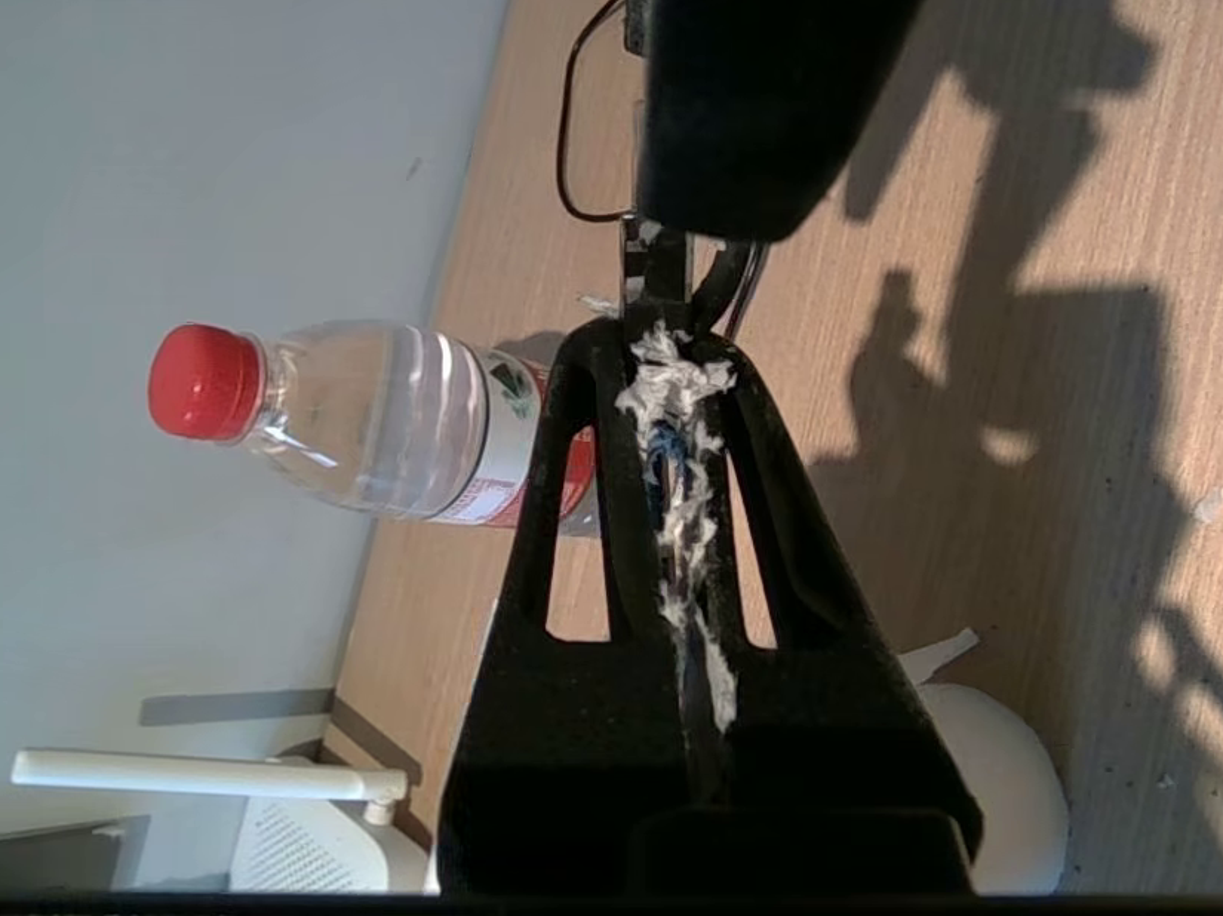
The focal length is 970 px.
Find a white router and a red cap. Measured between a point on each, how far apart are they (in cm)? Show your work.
White router: at (300, 844), depth: about 47.5 cm
Red cap: at (205, 383), depth: about 26.7 cm
Offset across the image: about 22.8 cm
Depth offset = 47.5 - 26.7 = 20.8 cm
Straight-line distance = sqrt(offset across the image^2 + depth offset^2) = sqrt(22.8^2 + 20.8^2) = 30.9 cm
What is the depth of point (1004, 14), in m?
0.35
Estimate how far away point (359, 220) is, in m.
0.50
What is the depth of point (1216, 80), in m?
0.30
